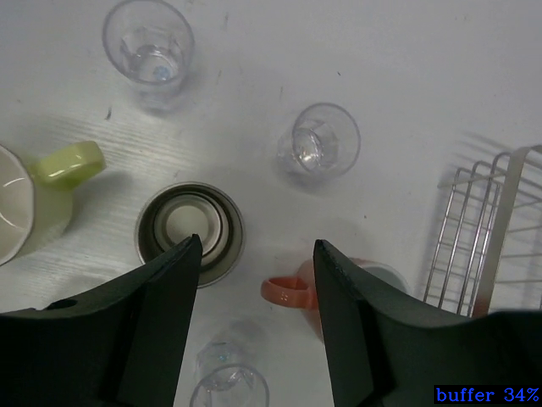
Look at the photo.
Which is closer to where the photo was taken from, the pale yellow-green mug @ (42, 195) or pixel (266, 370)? The pale yellow-green mug @ (42, 195).
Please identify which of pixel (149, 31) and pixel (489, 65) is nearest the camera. Pixel (149, 31).
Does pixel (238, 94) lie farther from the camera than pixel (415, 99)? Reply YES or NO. NO.
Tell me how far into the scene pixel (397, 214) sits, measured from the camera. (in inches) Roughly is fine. Roughly 15 inches.
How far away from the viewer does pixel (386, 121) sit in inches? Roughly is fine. Roughly 15 inches.
